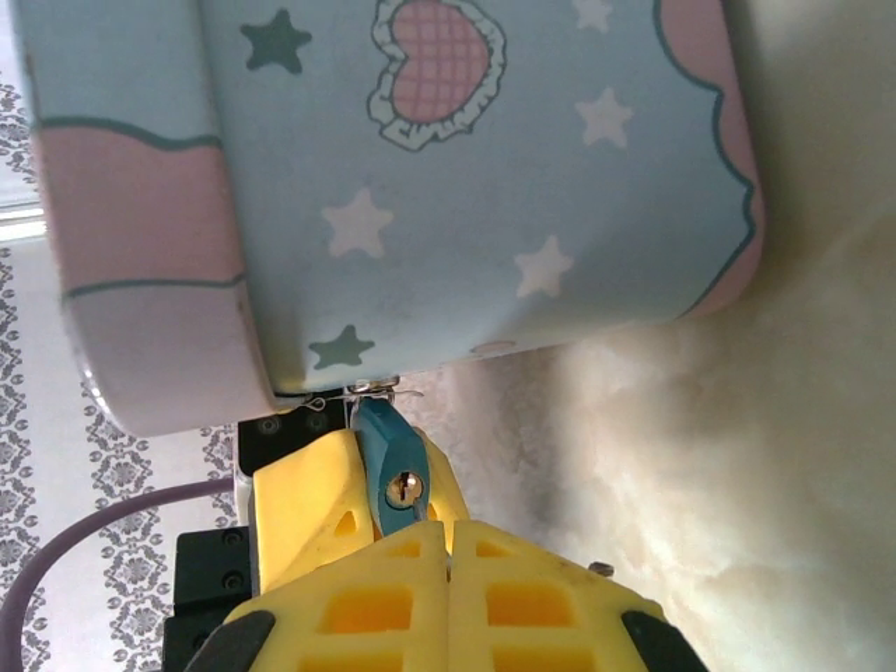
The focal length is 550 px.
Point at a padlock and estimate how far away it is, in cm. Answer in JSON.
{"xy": [392, 455], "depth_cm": 11.8}
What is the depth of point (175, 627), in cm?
16.0
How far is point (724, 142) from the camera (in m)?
0.066
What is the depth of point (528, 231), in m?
0.065
